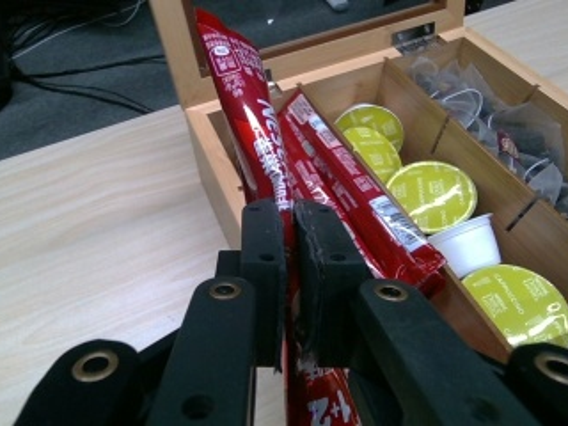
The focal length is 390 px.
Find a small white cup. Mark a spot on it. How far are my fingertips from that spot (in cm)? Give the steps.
Where the fingertips would meet: at (288, 235), depth ≈ 11.2 cm
Small white cup: at (464, 244), depth ≈ 20.8 cm
Forward = object depth - fingertip depth = 20.8 - 11.2 = 9.6 cm
Right of the fingertips ≈ 10.5 cm
Down from the fingertips ≈ 1.1 cm
Total distance = √(forward² + right² + down²) = √(9.6² + 10.5² + 1.1²) = 14.3 cm
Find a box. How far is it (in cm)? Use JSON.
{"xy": [347, 66], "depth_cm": 27.3}
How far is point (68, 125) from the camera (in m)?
1.286
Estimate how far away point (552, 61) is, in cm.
38.4
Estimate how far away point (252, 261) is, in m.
0.075
